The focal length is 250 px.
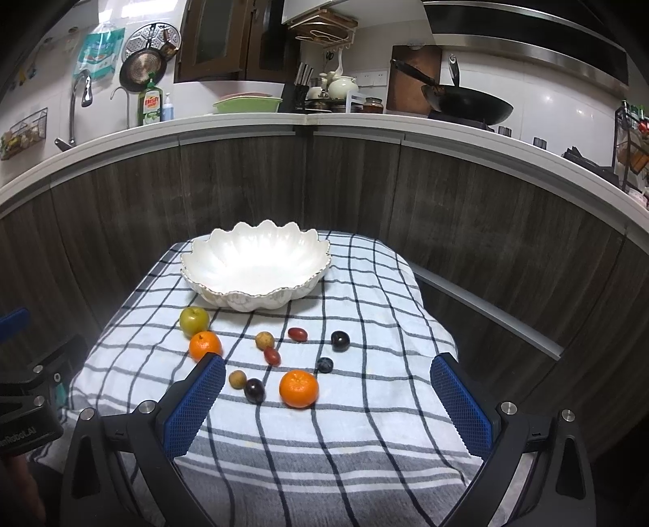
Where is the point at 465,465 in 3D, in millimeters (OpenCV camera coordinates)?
(149, 200, 183)

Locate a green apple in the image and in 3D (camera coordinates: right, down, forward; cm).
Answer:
(194, 321), at (-18.9, 5.9, 31.9)

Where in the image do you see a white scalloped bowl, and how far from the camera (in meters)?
(255, 264), 0.519 meters

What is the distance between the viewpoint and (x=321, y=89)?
1063 millimetres

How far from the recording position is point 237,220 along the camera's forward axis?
763 millimetres

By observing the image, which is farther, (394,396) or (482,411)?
(394,396)

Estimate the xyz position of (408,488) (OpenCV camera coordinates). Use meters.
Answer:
(0.081, 0.207, 0.174)

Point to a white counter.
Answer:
[243, 121]

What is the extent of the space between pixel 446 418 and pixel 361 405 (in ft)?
0.338

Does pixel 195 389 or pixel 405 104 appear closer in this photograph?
pixel 195 389

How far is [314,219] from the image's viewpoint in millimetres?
909

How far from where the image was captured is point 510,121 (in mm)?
654

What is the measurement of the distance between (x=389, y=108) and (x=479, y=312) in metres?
1.046

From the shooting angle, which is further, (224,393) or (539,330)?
(539,330)

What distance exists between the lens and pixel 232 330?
1.186 ft

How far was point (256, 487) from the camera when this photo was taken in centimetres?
17.7

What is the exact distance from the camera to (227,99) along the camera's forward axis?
0.773 meters

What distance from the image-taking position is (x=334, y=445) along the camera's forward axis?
0.721 ft

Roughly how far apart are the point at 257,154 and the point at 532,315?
0.888m

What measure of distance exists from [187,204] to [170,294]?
1.091 ft
